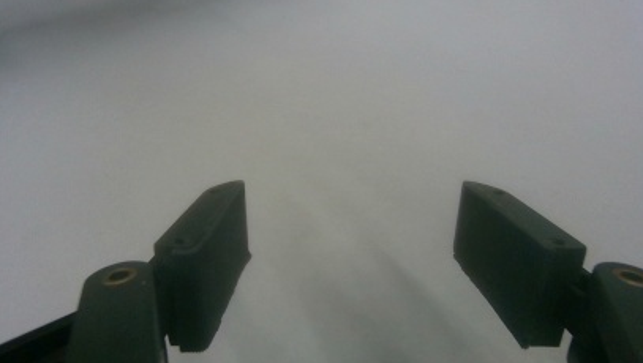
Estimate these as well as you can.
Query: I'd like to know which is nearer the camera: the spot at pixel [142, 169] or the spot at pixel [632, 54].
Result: I'd say the spot at pixel [142, 169].
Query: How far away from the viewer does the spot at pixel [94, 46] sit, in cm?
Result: Maybe 24.2 centimetres.
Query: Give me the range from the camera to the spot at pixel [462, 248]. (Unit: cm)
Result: It's 9.3 centimetres away.
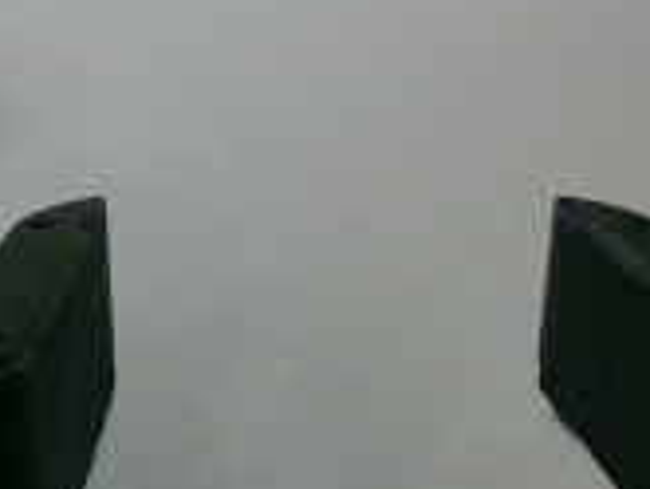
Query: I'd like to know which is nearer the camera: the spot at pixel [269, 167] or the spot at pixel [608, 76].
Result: I'd say the spot at pixel [269, 167].
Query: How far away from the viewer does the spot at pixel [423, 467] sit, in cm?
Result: Maybe 16.7 centimetres.
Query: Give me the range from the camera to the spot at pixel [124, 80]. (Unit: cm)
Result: It's 24.0 centimetres away.
